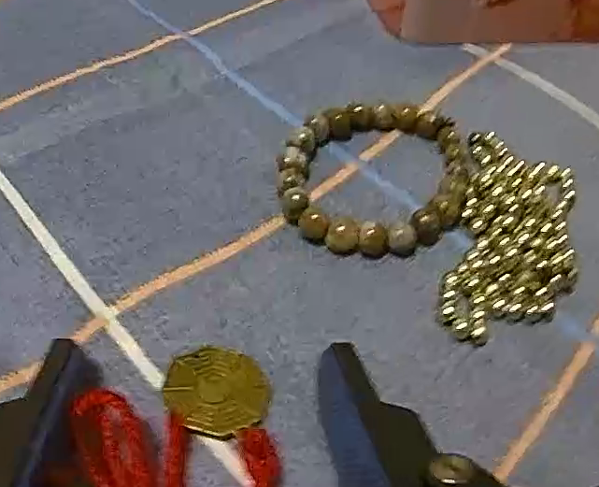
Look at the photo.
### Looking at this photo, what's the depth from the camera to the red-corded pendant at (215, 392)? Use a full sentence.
The red-corded pendant at (215, 392) sits 11.7 cm from the camera.

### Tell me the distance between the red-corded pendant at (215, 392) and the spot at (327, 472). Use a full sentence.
The Euclidean distance from the red-corded pendant at (215, 392) to the spot at (327, 472) measures 2.9 cm.

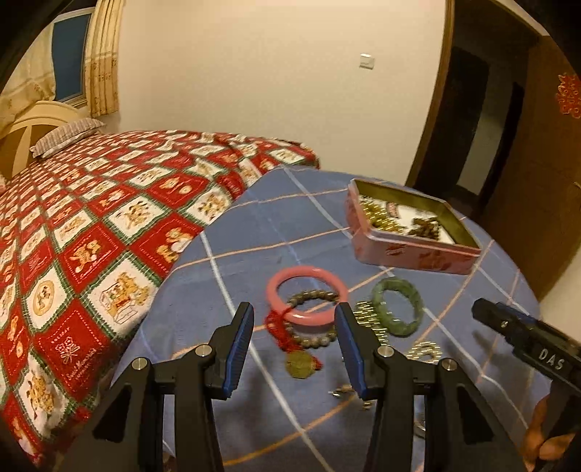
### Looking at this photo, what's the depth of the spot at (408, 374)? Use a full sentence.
The spot at (408, 374) sits 6.1 cm from the camera.

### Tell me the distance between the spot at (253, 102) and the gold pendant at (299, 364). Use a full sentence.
The Euclidean distance from the spot at (253, 102) to the gold pendant at (299, 364) measures 164.5 cm.

